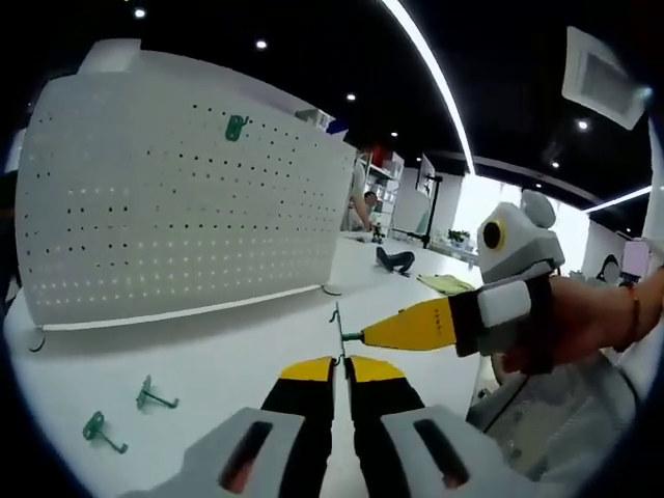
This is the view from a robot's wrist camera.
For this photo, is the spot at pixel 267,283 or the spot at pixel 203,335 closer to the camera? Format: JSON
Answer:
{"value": "spot at pixel 203,335"}
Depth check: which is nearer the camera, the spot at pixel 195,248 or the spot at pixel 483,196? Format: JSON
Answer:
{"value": "spot at pixel 195,248"}
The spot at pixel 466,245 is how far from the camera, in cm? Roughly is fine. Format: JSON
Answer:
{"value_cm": 319}
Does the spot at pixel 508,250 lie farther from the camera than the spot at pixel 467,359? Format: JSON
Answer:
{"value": false}
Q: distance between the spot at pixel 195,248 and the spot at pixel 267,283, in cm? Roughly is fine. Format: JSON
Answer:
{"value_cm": 17}
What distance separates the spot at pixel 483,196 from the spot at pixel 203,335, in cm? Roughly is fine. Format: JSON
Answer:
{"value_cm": 581}
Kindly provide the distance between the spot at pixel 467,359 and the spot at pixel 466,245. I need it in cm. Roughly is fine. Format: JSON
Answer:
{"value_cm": 344}
